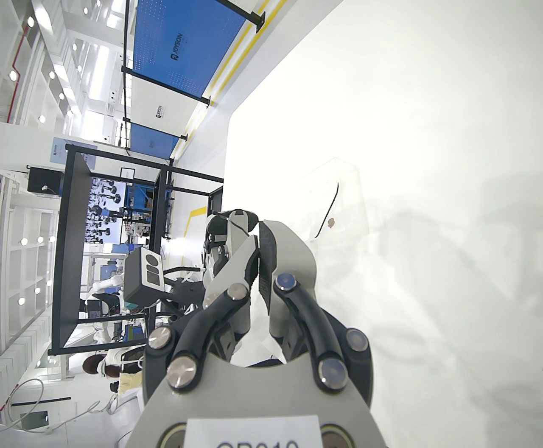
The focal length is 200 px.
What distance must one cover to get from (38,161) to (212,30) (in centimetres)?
332.6

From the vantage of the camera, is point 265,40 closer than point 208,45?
Yes

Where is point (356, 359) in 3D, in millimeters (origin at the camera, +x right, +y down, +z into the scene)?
(29, 42, 64)

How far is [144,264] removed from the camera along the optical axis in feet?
0.79

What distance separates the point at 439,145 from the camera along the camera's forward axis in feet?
0.61

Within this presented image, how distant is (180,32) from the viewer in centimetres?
221.7

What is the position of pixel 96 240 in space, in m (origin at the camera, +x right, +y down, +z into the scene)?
(-2.736, 0.222, 3.318)

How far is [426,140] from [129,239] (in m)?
3.95

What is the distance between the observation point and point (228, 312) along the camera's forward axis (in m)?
0.08

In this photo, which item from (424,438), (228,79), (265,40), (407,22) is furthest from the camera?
(228,79)

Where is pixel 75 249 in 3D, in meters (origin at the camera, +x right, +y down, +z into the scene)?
(-0.748, 0.088, 0.796)

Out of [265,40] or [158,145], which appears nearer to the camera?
[265,40]

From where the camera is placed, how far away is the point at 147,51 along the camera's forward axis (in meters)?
2.44

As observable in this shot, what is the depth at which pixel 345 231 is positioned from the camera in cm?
27.1

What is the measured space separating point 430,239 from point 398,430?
19.1cm

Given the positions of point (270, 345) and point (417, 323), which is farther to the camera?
point (270, 345)

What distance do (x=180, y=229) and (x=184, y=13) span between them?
9.778ft

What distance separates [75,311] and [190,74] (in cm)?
324.9

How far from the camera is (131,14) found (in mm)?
2066

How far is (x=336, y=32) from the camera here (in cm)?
31.8

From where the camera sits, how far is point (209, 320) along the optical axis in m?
0.07

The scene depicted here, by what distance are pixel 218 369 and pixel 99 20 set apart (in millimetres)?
5117

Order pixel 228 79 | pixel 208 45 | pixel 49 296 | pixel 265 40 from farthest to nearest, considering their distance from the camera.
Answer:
pixel 49 296 > pixel 228 79 > pixel 208 45 > pixel 265 40
